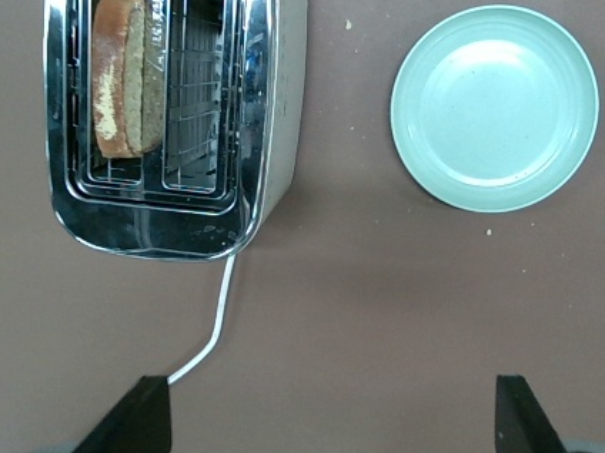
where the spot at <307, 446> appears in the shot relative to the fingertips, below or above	below
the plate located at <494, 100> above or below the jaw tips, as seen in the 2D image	above
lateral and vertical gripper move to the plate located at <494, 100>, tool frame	right by 13.2 cm, then up by 10.5 cm
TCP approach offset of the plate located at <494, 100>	39.0 cm
